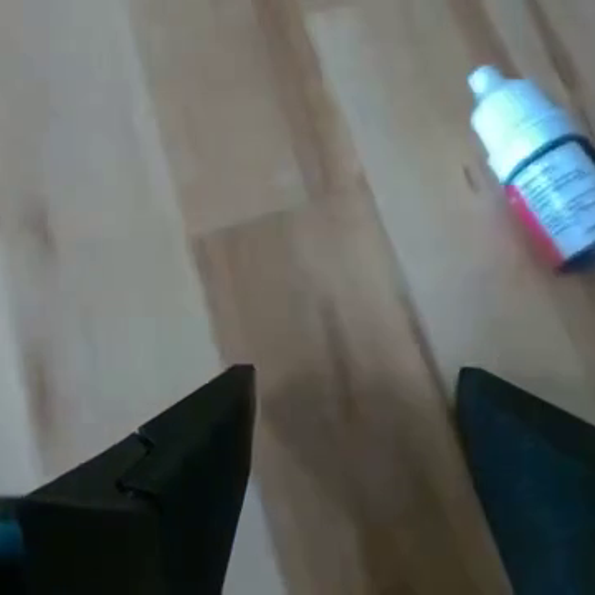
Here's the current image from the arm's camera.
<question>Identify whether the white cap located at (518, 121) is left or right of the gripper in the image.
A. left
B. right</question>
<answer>B</answer>
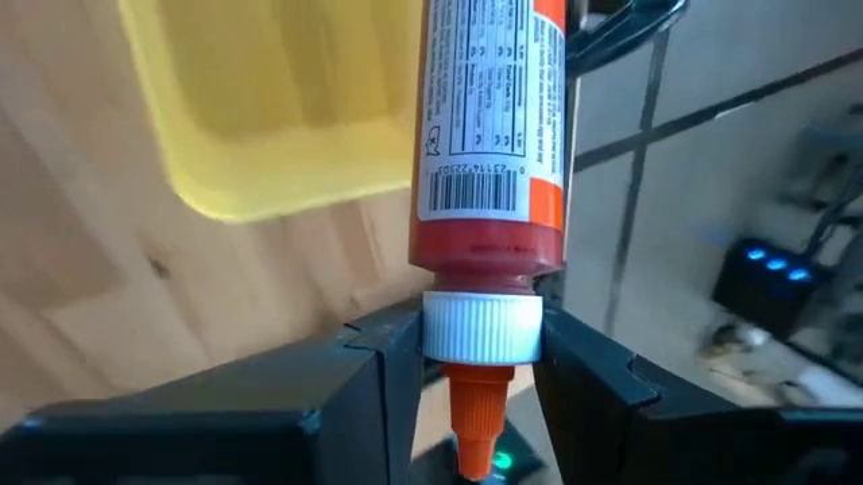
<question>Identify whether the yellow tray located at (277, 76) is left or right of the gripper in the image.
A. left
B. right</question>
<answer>A</answer>
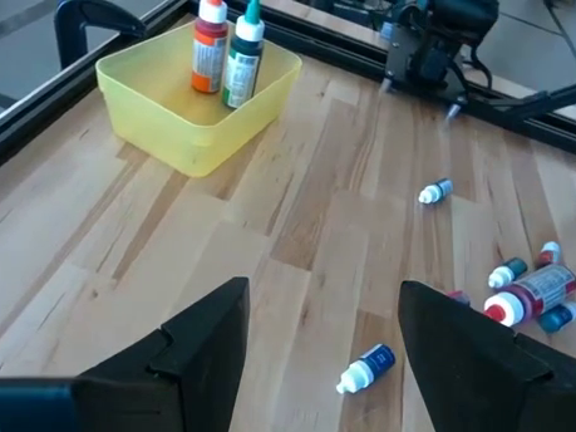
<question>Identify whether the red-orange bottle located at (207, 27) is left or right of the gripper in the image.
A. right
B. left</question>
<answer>B</answer>
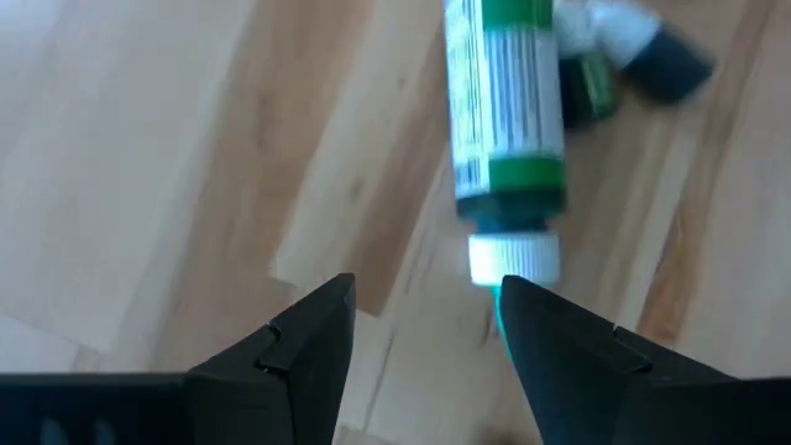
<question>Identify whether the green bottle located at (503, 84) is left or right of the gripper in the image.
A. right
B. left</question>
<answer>A</answer>
